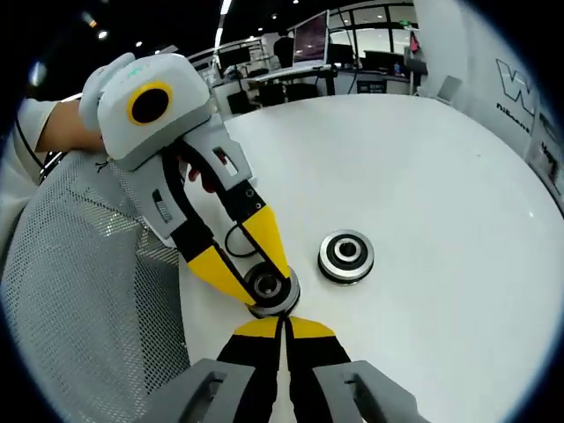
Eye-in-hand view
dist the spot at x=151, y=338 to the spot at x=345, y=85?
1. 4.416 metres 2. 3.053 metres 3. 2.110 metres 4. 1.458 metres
3

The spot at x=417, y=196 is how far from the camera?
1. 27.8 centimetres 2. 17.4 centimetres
2

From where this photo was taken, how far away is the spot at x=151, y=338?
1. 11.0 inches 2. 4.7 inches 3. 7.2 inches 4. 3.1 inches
2

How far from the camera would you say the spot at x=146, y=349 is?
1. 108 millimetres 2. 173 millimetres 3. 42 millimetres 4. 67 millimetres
1

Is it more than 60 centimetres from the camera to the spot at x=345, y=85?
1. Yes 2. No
1

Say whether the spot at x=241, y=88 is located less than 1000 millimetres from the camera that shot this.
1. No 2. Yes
1

